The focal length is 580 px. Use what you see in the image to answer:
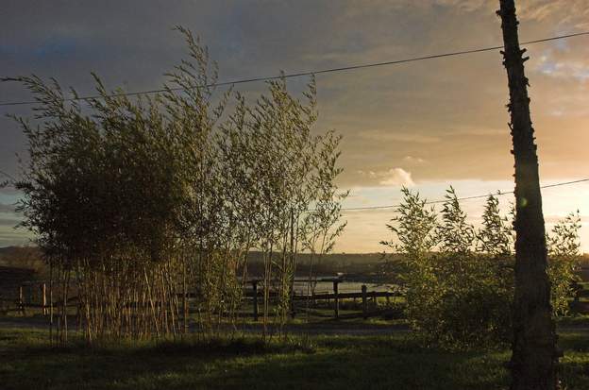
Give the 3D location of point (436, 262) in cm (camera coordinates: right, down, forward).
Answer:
(317, 151, 1289)

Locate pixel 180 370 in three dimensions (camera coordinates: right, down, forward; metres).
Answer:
(-2.11, 3.26, 10.74)

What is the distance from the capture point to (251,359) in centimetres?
1177

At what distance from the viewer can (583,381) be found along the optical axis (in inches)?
360

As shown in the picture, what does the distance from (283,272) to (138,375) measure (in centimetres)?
425

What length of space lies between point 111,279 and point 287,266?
15.7ft

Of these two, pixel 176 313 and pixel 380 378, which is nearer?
pixel 380 378

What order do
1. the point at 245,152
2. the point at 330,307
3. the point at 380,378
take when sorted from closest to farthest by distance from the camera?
the point at 380,378 → the point at 245,152 → the point at 330,307

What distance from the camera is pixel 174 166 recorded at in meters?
13.5

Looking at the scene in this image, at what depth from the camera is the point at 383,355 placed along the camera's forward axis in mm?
12141

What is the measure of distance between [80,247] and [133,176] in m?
2.10

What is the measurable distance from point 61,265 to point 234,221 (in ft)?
16.3

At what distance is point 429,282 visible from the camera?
12852 millimetres

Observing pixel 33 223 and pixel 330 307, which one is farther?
pixel 330 307

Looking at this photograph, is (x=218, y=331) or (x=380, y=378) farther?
(x=218, y=331)

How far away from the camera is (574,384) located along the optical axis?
894 centimetres

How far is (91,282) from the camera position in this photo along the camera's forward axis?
1476 centimetres

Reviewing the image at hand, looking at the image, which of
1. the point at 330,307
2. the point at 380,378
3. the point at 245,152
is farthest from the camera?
the point at 330,307

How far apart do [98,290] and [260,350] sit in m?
4.92

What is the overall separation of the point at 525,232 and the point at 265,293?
7142 mm

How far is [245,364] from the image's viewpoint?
11070 mm

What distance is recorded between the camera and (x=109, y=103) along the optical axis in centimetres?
1423

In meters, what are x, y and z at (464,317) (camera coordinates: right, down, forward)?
(3.57, 2.57, 12.12)
